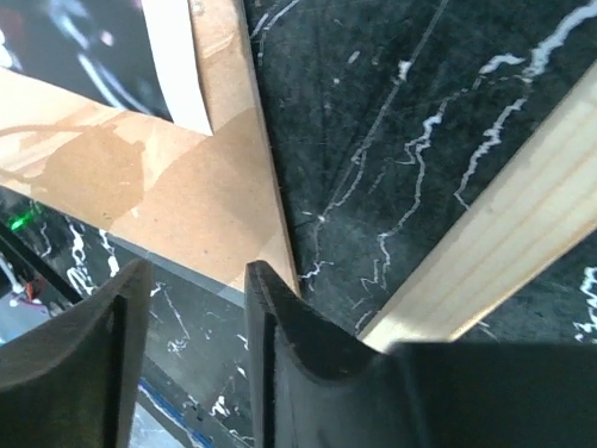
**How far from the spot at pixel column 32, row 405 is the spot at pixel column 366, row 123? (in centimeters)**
Close to 10.0 centimeters.

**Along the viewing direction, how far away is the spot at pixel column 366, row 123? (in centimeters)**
Roughly 13.4 centimeters.

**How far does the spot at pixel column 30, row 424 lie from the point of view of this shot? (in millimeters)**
Somewhere near 61 millimeters.

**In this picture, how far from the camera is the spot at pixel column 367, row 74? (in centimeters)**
Approximately 12.5 centimeters.

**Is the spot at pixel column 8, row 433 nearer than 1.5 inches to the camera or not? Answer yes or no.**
no

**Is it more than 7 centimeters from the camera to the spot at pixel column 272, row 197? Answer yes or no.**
yes

